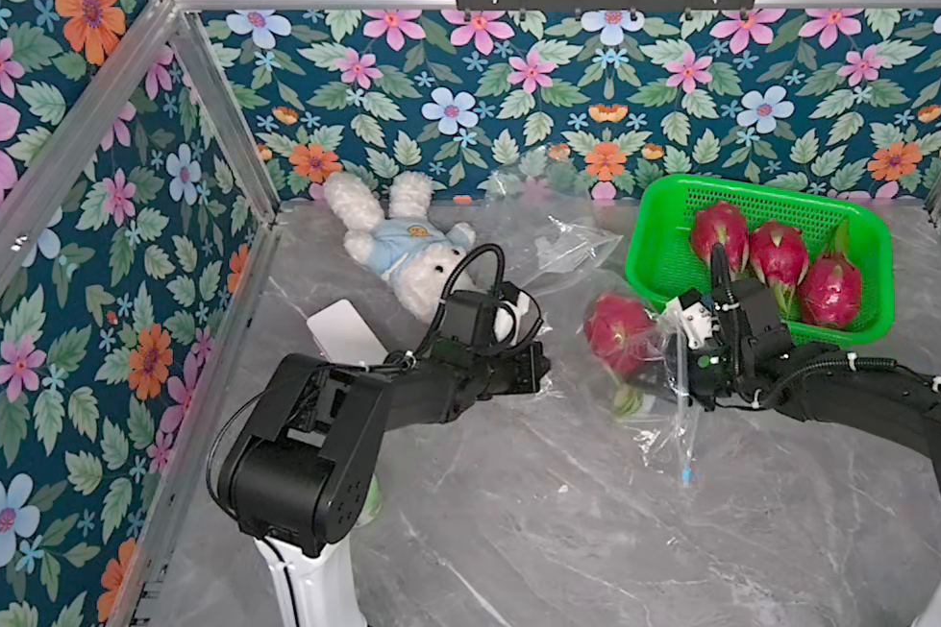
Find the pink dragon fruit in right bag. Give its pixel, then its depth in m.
(780, 252), 1.045 m
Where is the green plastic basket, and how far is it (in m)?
(662, 258), 1.140 m
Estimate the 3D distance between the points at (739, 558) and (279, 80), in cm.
92.9
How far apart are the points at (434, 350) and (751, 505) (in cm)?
44.6
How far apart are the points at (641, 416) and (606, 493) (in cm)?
10.8
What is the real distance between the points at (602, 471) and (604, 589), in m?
0.14
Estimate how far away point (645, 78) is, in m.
1.07
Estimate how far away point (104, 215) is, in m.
0.85
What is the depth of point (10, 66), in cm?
71.0
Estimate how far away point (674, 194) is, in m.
1.13
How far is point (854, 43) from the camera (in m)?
1.03
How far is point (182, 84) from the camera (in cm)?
102.2
